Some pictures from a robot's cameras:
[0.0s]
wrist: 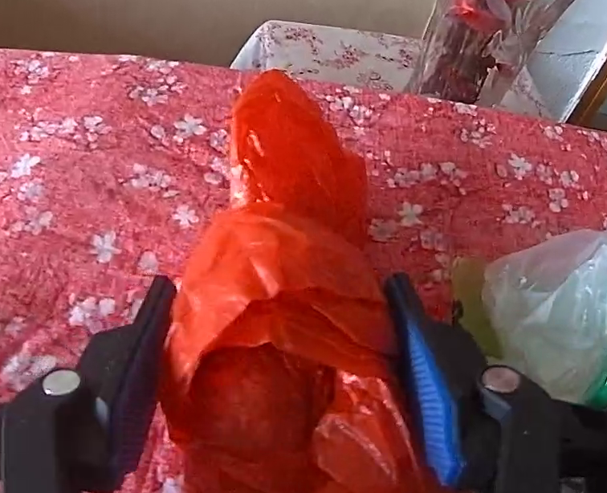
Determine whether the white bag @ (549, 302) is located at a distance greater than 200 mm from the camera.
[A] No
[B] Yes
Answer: [A] No
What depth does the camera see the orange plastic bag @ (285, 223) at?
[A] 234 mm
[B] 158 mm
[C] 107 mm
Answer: [C] 107 mm
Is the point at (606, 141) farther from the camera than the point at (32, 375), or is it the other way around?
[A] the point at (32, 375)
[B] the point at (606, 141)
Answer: [B] the point at (606, 141)
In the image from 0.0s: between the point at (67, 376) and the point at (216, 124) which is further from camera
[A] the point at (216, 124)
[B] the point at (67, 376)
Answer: [A] the point at (216, 124)
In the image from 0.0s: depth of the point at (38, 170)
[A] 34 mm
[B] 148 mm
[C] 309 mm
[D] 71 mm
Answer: [B] 148 mm
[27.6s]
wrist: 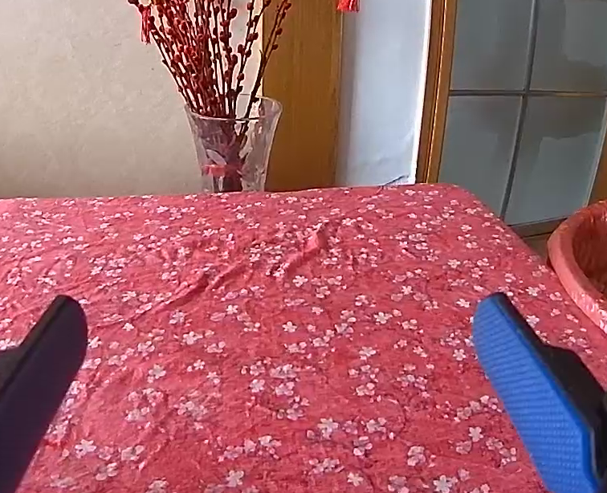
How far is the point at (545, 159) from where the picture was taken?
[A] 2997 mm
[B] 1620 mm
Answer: [B] 1620 mm
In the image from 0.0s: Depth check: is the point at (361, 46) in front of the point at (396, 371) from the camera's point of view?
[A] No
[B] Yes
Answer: [A] No
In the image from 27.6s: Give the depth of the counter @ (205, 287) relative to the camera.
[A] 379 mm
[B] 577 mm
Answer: [A] 379 mm
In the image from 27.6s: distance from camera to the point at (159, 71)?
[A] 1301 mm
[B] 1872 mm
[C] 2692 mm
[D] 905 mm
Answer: [D] 905 mm
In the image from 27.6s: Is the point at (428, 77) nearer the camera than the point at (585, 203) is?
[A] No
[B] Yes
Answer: [B] Yes
